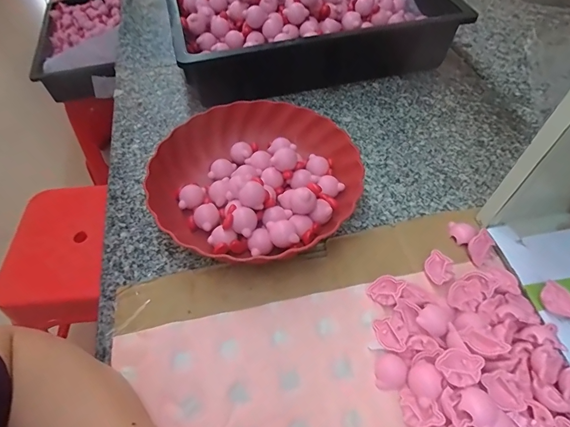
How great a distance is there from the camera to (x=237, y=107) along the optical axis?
0.480m

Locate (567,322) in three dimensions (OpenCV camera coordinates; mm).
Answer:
(253, 98, 334)

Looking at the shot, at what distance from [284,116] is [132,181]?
8.53 inches

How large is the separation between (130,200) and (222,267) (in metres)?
0.155

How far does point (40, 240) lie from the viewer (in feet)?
2.356

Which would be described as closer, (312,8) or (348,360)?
(348,360)

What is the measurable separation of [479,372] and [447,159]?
0.287m

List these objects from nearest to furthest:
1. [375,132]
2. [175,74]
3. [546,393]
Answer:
[546,393]
[375,132]
[175,74]

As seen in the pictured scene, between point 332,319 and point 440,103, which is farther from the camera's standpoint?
point 440,103

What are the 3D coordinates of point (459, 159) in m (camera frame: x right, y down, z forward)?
(0.231, -0.071, 0.489)

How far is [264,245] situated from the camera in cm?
38.1

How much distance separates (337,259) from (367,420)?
15.6cm

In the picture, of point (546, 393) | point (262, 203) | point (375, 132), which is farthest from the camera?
point (375, 132)

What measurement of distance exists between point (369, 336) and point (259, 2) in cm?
49.3

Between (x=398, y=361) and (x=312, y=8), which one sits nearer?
(x=398, y=361)

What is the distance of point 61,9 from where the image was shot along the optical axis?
40.11 inches

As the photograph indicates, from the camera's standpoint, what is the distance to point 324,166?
17.65 inches

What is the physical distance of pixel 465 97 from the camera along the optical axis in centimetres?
56.5

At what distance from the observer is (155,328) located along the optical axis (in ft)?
1.115

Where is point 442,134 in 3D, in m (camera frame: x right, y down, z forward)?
(0.221, -0.110, 0.517)

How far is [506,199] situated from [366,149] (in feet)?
0.610

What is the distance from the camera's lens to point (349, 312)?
14.00 inches

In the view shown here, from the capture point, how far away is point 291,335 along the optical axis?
34.0 cm
